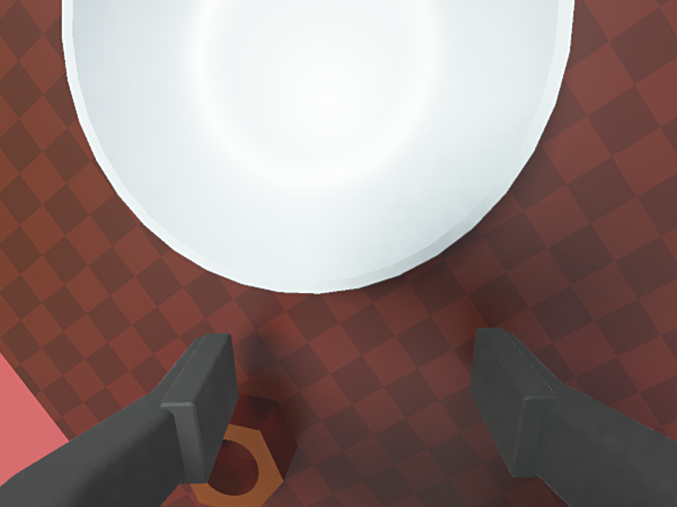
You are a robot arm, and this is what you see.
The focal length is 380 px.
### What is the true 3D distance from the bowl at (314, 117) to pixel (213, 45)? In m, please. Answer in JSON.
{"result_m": 0.036}

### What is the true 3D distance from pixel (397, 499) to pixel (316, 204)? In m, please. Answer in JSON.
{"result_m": 0.107}

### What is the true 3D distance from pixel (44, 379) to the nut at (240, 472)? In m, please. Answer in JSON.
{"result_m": 0.087}

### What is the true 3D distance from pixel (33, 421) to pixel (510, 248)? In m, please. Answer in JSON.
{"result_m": 0.193}

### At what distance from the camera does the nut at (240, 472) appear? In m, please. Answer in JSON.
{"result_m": 0.135}

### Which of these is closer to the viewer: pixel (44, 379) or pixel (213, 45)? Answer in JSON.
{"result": "pixel (213, 45)"}

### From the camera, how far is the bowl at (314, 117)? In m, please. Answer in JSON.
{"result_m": 0.112}

